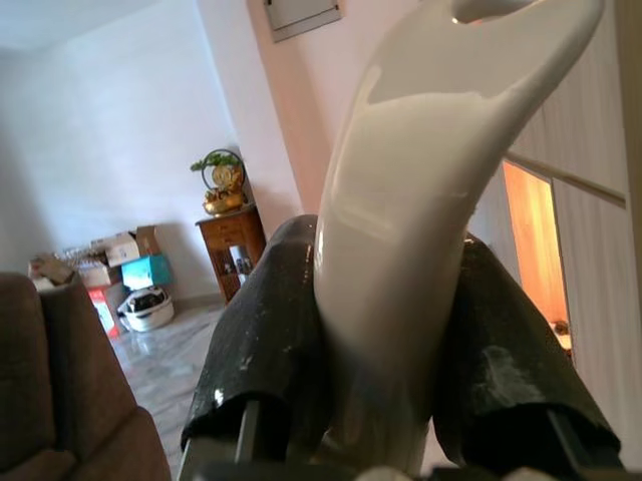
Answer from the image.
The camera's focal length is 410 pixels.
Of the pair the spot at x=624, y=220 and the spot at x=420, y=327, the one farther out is the spot at x=624, y=220.
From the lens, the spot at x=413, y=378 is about 2.4 inches away.
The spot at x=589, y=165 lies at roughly 31.5 inches from the camera.
